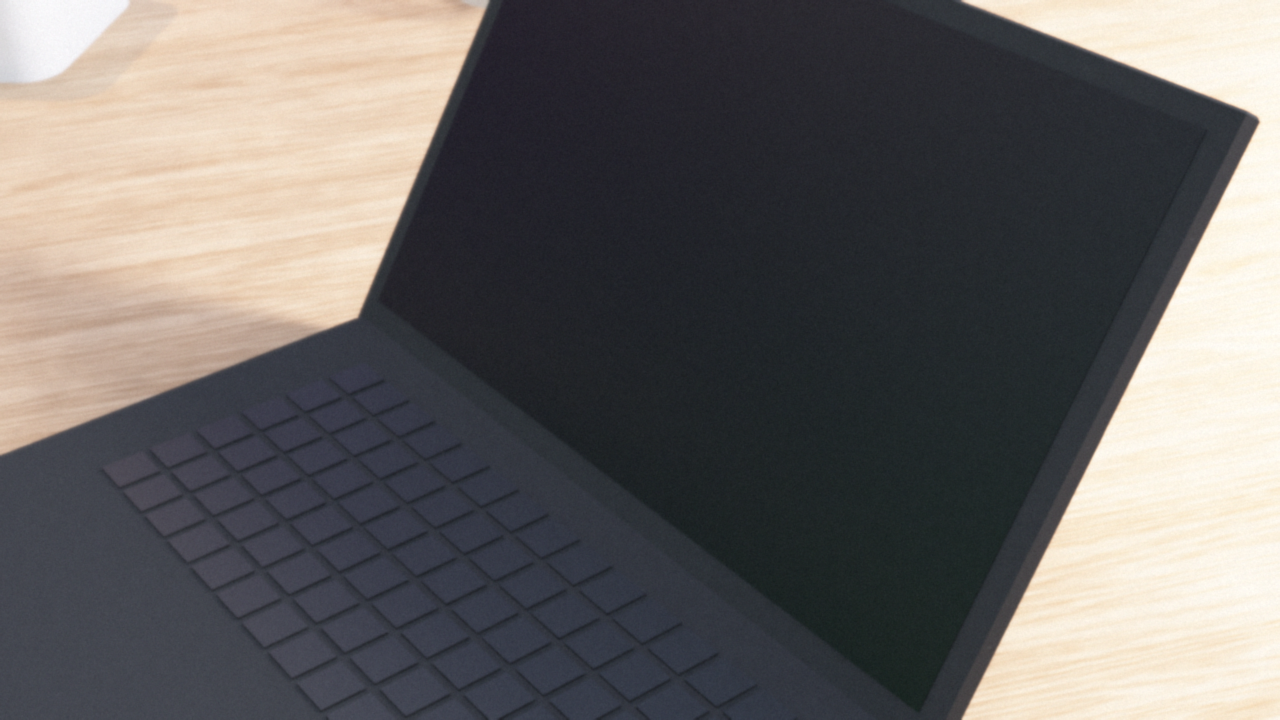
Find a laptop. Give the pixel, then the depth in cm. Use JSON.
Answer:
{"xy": [648, 390], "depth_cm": 66.5}

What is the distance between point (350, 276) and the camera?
844 millimetres

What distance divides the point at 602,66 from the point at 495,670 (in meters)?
0.237

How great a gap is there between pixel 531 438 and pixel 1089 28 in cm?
48.9

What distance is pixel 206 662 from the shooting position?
61.0 centimetres

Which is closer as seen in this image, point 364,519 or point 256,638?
point 256,638

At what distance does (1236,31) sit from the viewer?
1030mm

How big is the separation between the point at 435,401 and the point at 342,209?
0.197m

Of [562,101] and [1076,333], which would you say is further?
[562,101]

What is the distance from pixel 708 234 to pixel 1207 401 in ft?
0.707

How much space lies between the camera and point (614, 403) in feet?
2.218

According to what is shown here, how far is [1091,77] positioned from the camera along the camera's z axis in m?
0.560

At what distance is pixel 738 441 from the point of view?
0.632m

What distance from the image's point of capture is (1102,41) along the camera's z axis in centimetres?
102.6

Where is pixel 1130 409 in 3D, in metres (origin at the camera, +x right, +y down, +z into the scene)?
(0.187, 0.019, 0.729)

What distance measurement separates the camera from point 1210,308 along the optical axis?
789mm

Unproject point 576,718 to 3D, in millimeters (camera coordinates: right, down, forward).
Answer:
(-19, 109, 579)

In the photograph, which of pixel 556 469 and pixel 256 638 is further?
pixel 556 469
